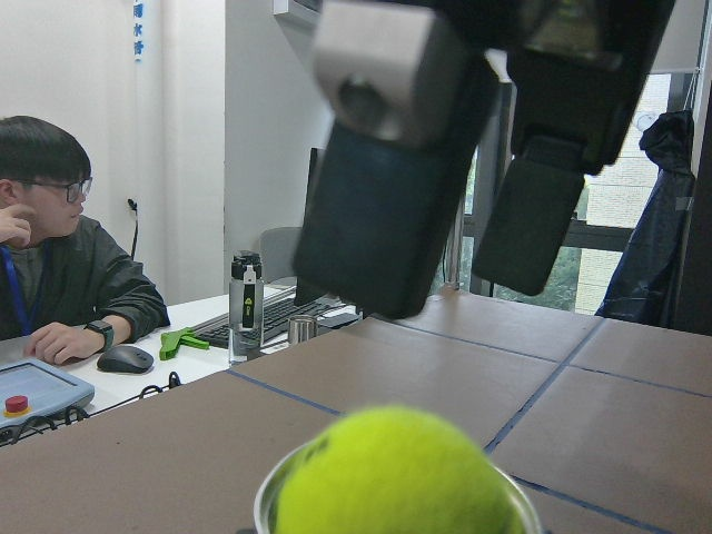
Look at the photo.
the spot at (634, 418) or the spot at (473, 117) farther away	the spot at (634, 418)
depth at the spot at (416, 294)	9 centimeters
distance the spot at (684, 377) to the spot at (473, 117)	94 centimeters
